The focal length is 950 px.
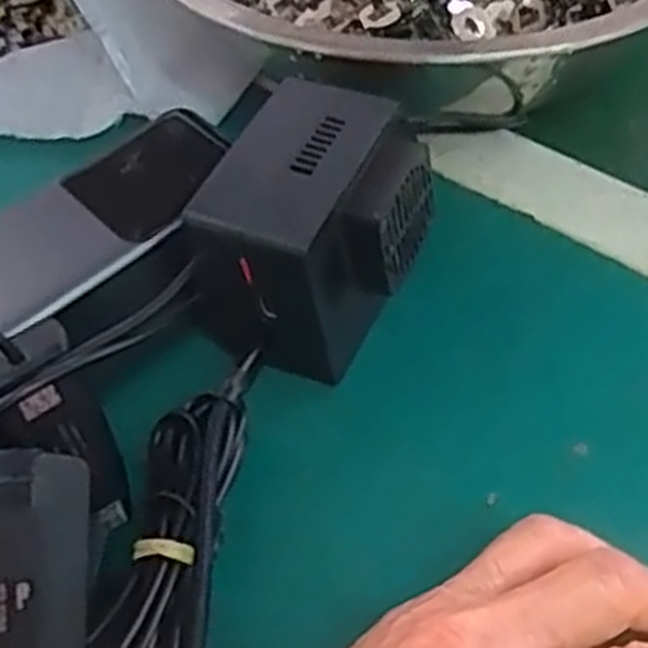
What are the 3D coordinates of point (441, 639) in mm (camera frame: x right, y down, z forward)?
(28, 73, 217)

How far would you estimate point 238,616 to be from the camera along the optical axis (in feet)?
0.965

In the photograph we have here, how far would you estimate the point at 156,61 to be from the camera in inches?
17.15

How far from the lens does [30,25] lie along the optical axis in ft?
1.668

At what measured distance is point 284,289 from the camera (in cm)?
30.6

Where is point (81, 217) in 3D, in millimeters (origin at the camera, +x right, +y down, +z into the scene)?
(-80, -35, 339)

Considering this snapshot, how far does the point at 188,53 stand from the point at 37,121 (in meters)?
0.073

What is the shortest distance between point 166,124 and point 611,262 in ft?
0.576

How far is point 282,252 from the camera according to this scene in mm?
290

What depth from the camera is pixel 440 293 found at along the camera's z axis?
1.172ft

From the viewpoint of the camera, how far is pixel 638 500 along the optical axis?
0.956 ft

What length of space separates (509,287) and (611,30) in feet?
0.334

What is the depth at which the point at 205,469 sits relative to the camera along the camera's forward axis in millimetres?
297

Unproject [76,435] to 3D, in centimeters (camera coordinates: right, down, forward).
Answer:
(-7.1, 3.3, 29.3)

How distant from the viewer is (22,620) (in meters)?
0.258

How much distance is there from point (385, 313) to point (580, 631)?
156mm
